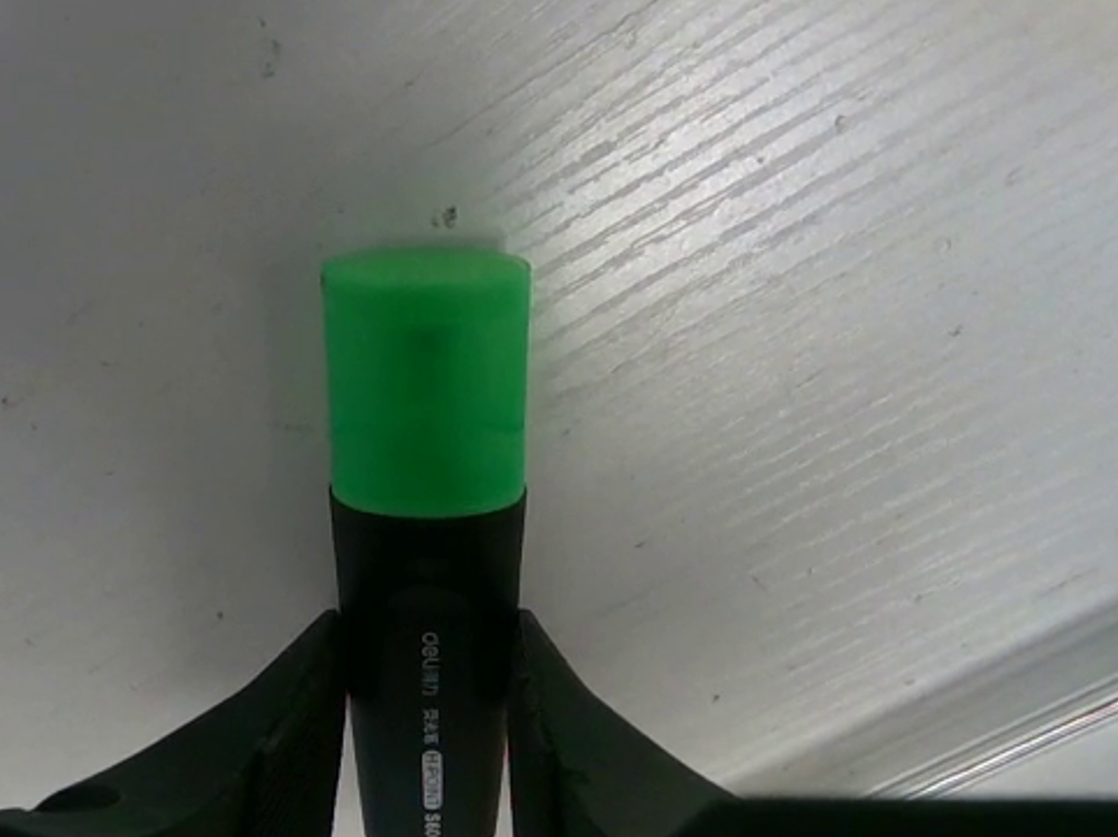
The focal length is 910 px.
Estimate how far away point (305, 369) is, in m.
0.128
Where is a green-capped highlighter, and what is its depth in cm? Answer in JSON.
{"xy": [425, 325], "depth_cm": 11.0}
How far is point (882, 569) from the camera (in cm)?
14.9
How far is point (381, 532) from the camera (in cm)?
12.5
